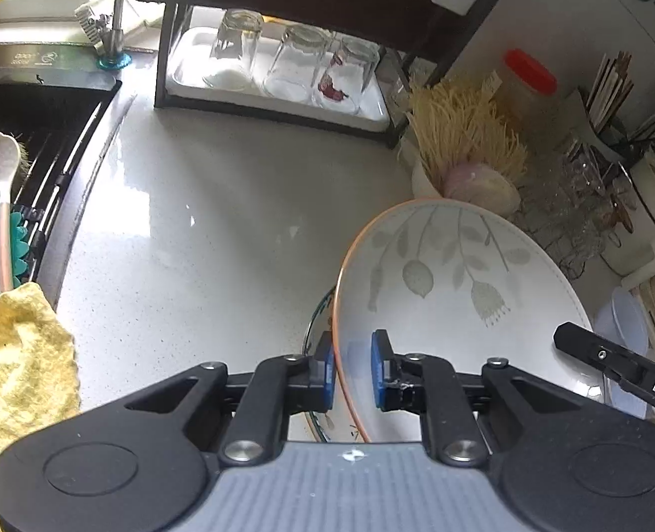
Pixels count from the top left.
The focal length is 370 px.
**How far into the scene is pixel x=223, y=262, counting from the camera (centimeters)? A rough figure will do. Number only.**
30

**Let me know the depth of the countertop near x=216, y=199. (Unit: centimeters) A rough figure will do. Number only.**
32

**Compute the norm of the vector from the countertop near x=216, y=199 to pixel x=647, y=70. (Unit: centimeters) A rough figure will do. Number only.**
78

**How far does pixel x=647, y=70 lie from the point of view of this shot (centimeters)? A rough figure will do. Number only.**
44

**Pixel x=153, y=140 vs pixel x=634, y=171: is the first one nearer the camera?**
Yes.

